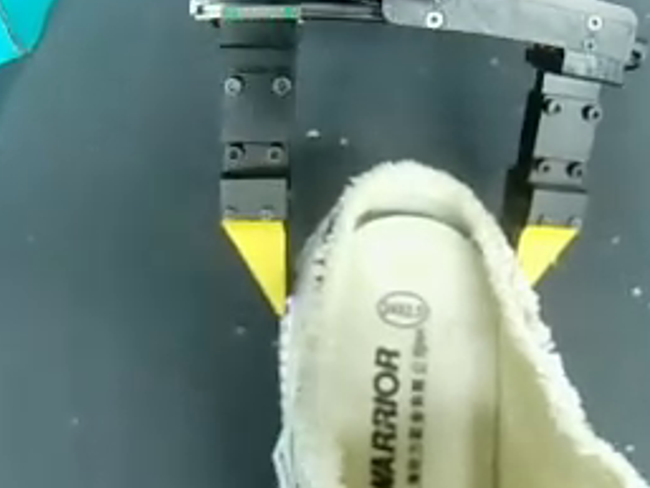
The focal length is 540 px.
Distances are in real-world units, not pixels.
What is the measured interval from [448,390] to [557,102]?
9.6 centimetres

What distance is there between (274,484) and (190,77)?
0.178 metres

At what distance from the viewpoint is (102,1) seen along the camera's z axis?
0.820ft

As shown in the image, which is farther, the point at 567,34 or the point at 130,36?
the point at 130,36

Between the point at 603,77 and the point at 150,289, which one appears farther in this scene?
the point at 150,289

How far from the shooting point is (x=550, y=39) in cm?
13.5

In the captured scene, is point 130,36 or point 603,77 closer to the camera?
point 603,77

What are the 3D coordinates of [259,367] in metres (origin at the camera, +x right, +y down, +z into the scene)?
(-0.026, 0.046, 0.200)

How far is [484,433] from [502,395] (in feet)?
0.041

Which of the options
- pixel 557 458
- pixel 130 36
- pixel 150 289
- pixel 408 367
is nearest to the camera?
pixel 557 458

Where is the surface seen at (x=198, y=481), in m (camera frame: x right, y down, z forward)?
(-0.053, 0.086, 0.187)

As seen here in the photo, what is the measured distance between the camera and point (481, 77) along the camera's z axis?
0.245 meters

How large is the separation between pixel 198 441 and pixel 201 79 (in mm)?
154

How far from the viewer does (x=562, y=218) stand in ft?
0.537

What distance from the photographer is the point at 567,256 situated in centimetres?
22.0

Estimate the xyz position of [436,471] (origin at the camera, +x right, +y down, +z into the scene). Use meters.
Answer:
(0.030, 0.065, 0.141)

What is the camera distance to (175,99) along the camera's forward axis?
23.3 centimetres

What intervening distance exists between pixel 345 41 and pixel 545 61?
12.1cm

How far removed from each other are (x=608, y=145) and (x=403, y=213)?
135mm

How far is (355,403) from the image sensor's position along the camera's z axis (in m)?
0.164

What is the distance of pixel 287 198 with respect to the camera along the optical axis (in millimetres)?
159

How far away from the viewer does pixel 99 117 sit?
22.9 cm

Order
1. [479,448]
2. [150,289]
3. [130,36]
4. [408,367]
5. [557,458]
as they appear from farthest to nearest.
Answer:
[130,36]
[150,289]
[408,367]
[479,448]
[557,458]
